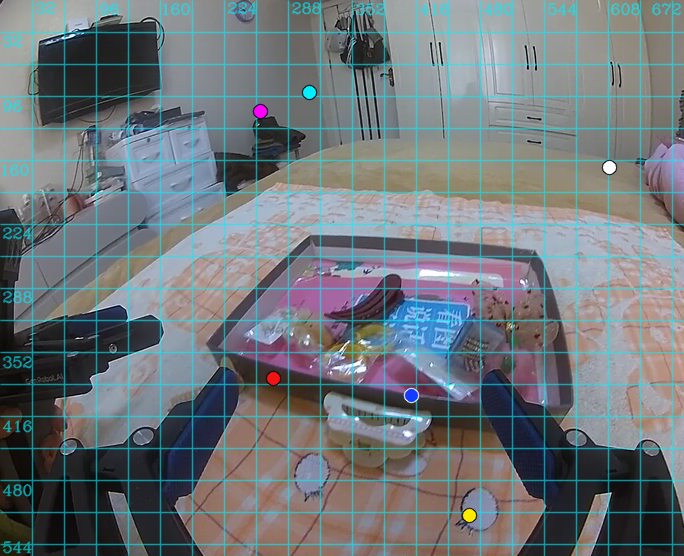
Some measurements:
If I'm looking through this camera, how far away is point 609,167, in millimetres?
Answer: Approx. 920 mm
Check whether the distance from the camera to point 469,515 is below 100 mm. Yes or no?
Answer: No
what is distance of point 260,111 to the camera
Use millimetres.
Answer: Approx. 2286 mm
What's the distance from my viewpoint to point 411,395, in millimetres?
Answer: Approx. 187 mm
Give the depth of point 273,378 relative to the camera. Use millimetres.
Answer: Approx. 236 mm
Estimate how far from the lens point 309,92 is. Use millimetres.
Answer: Approx. 2857 mm
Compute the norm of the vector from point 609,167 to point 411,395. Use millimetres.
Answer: Approx. 1484 mm
